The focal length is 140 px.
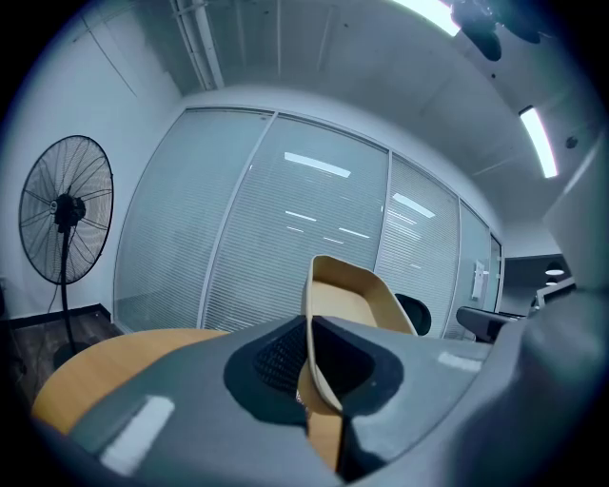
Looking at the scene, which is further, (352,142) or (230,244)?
(352,142)

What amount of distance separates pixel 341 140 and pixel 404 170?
0.624 m

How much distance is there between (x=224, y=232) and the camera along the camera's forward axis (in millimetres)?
845

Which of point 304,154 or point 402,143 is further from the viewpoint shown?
point 402,143

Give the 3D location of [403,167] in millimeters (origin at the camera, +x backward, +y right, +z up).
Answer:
(-1046, 881, 698)

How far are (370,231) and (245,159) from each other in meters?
1.030

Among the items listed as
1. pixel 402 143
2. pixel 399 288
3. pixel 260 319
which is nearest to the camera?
pixel 260 319

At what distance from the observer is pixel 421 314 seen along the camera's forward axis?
0.521 meters

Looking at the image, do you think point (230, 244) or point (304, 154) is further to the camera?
point (304, 154)

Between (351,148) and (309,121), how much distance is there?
1.410 ft

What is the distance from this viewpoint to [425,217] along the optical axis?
1.017 m

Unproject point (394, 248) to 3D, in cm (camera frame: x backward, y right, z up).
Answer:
(-94.8, 64.7, -2.1)

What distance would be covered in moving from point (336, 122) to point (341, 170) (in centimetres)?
52.7

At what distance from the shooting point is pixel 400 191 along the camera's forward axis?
39.67 inches

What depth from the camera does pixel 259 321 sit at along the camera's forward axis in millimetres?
815

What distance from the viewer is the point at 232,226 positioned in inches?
33.75

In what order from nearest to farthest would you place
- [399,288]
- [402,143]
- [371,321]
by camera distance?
[371,321] → [399,288] → [402,143]

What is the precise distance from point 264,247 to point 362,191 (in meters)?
0.789

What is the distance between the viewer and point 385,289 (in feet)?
0.528

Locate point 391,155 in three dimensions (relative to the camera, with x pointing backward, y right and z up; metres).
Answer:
(-1.029, 0.756, 0.794)

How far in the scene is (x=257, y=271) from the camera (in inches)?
33.36

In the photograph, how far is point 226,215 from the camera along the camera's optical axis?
84.6 cm

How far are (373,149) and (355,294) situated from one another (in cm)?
133.9
